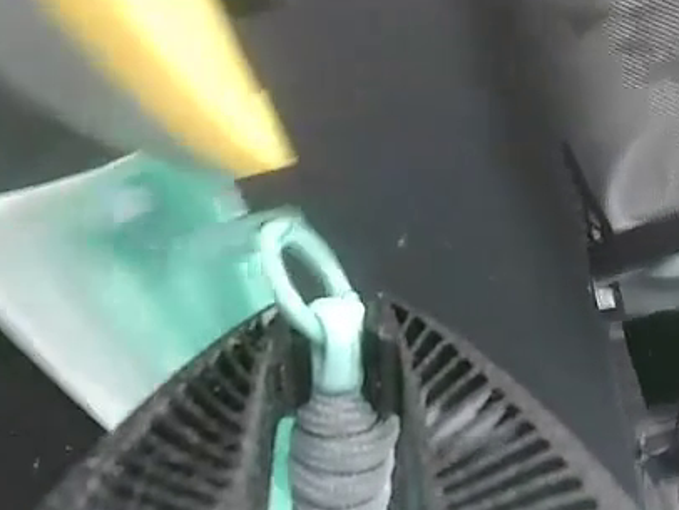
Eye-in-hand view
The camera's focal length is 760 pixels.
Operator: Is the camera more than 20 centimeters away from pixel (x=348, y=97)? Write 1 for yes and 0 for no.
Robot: 1
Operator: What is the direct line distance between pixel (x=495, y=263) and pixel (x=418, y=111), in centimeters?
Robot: 11.1 centimeters
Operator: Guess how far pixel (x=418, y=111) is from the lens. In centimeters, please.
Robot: 48.3 centimeters
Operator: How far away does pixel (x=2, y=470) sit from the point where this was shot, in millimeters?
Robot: 305 millimeters
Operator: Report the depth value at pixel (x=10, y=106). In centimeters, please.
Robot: 33.7 centimeters
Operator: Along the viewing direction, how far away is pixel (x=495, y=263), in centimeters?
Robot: 48.8 centimeters
